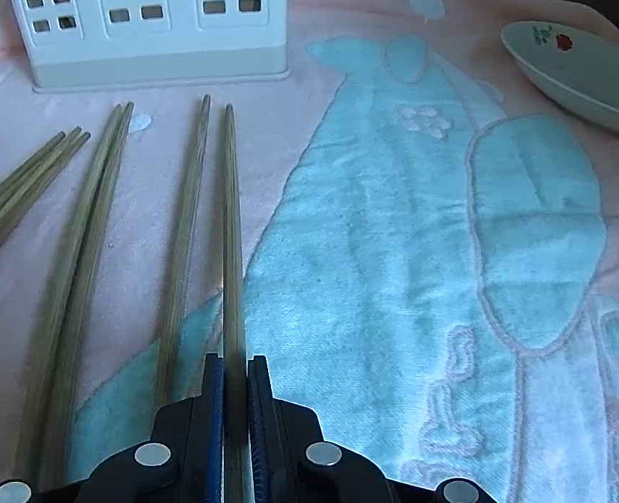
range to the point at (59, 453) (centimetres):
11.2
deeper of the point at (346, 467) and the point at (535, 493):
point at (535, 493)
the point at (344, 183) observed depth (centimetres):
21.0
the point at (451, 487) observed depth (centimetres):
6.8
depth to the point at (6, 46) (centimetres):
32.4
distance between the point at (346, 467) and the point at (344, 183) (centimetres):
15.3
depth at the point at (53, 55) (centimetres):
25.3
